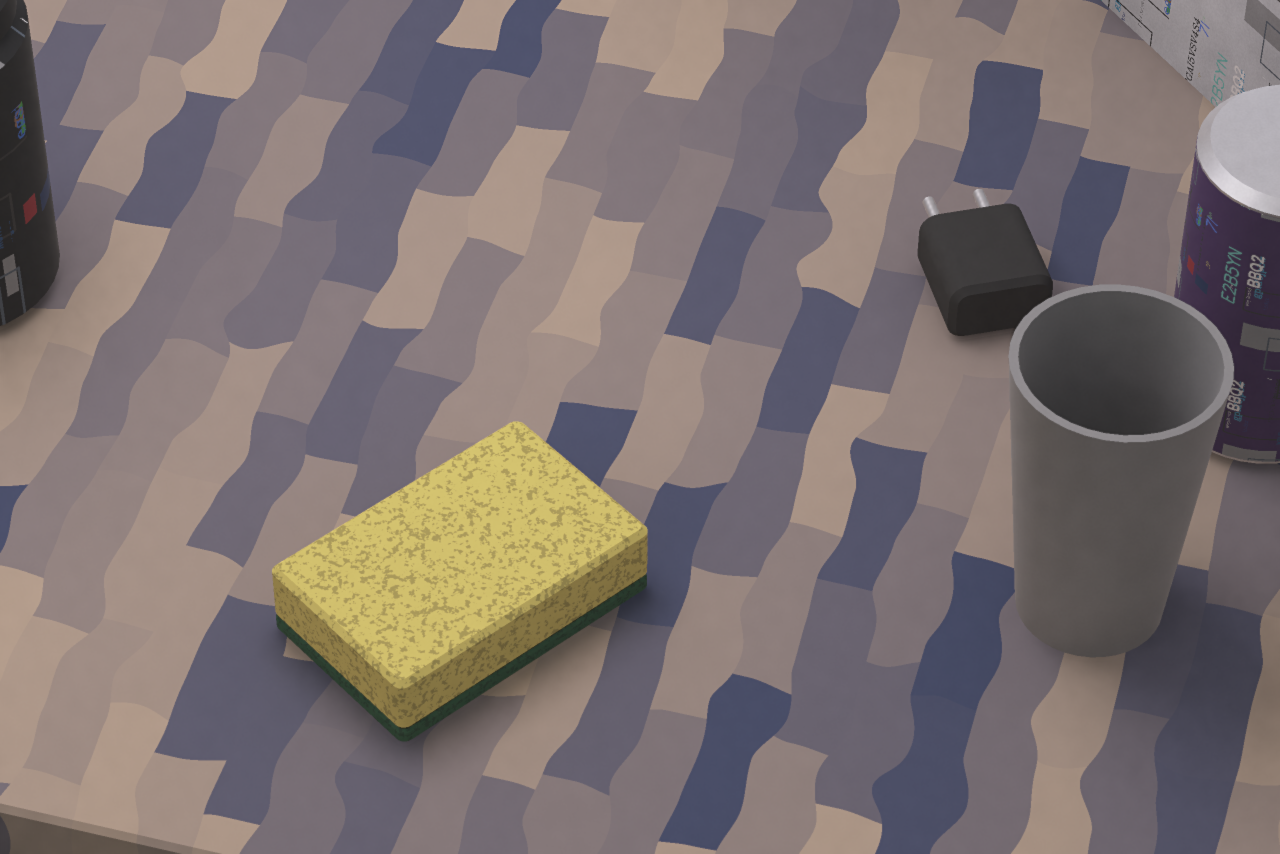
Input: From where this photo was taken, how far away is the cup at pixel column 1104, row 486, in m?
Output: About 1.22m.
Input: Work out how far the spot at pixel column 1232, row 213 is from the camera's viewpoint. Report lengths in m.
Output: About 1.28m.
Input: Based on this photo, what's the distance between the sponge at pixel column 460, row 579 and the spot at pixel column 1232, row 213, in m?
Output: About 0.28m.
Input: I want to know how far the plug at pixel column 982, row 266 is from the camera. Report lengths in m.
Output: About 1.39m.
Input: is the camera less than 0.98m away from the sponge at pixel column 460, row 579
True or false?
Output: False.
